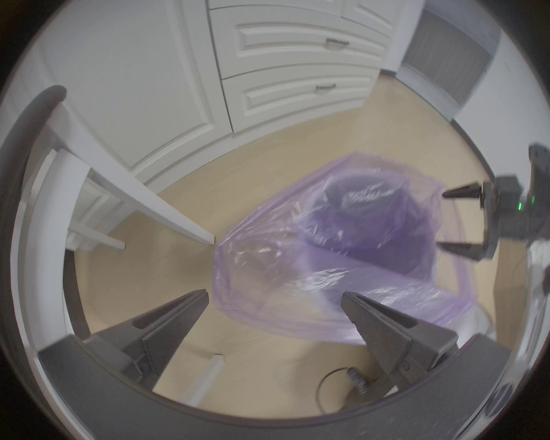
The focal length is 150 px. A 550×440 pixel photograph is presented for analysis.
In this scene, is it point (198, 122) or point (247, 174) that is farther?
point (247, 174)

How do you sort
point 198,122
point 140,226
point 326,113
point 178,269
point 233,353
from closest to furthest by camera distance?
point 233,353 < point 198,122 < point 178,269 < point 140,226 < point 326,113

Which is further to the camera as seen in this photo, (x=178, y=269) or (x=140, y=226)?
(x=140, y=226)

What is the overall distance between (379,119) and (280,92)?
665mm

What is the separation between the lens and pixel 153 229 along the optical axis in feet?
1.354

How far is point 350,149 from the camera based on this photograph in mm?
536

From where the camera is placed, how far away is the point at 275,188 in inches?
18.28

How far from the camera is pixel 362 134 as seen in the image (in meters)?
0.577

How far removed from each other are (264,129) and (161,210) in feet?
1.574

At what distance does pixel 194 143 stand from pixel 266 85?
0.280 metres

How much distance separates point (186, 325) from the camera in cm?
6.5

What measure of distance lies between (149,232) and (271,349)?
0.517 m

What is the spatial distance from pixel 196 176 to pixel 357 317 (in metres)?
0.567

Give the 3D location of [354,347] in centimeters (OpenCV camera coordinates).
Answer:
(21.9, 35.2, 29.8)

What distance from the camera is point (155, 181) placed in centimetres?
40.6

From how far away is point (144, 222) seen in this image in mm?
420

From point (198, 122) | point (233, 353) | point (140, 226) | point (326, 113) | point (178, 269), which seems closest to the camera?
point (233, 353)

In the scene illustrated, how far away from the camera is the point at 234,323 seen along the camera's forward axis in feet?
1.079

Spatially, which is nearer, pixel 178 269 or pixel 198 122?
pixel 198 122

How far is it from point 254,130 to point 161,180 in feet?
1.223

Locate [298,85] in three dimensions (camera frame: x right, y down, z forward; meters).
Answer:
(0.080, -0.458, 0.391)

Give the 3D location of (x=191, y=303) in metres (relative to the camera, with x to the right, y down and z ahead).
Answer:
(-0.049, 0.049, 0.074)

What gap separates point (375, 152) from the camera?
1.761 ft
